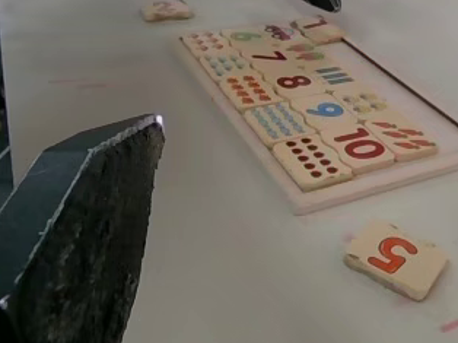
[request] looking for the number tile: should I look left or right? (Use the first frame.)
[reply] Right.
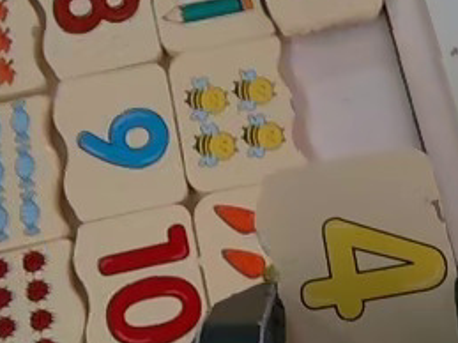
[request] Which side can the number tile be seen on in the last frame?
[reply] Left.
